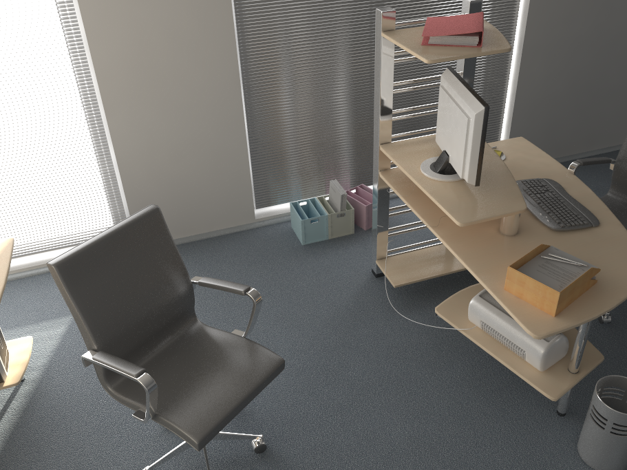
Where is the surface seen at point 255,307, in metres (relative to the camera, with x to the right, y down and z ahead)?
(-0.23, 0.29, 2.40)

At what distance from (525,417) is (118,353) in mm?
1821

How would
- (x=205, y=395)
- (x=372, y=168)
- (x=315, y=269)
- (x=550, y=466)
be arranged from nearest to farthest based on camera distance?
1. (x=205, y=395)
2. (x=550, y=466)
3. (x=315, y=269)
4. (x=372, y=168)

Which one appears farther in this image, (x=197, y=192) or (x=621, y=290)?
(x=197, y=192)

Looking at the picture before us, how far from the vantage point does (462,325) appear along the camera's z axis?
2912mm

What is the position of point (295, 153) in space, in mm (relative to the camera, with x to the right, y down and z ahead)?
(-121, -550, 4134)

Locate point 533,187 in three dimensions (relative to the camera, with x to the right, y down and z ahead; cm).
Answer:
(110, -24, 304)

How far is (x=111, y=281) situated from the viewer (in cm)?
230

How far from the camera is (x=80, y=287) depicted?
7.27 feet

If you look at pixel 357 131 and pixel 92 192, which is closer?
pixel 92 192

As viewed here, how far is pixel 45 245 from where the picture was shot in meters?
3.88

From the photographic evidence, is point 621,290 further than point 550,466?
No

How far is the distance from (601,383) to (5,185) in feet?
10.9

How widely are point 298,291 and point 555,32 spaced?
257 centimetres

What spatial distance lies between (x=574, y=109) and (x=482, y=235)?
2.48 meters

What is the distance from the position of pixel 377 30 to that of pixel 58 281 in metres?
1.83

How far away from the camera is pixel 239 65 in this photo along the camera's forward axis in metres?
3.77

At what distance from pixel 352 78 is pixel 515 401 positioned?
7.35 ft

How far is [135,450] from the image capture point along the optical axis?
274 centimetres

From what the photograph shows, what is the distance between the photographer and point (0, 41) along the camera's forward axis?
127 inches

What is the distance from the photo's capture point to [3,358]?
9.56ft

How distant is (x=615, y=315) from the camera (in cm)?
334

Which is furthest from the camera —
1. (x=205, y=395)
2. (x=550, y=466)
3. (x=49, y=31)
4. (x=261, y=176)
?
(x=261, y=176)
